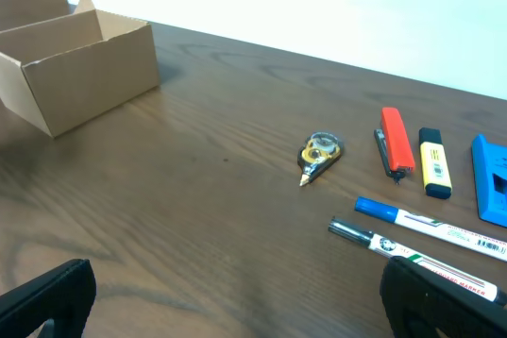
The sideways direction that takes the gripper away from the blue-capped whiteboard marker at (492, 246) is left.
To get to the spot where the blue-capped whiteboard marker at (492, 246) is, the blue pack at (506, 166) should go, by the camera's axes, 6.4 cm left, 7.0 cm down and 5.8 cm back.
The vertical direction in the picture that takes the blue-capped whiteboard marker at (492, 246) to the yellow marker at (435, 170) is up.
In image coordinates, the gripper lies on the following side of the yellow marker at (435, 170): left.
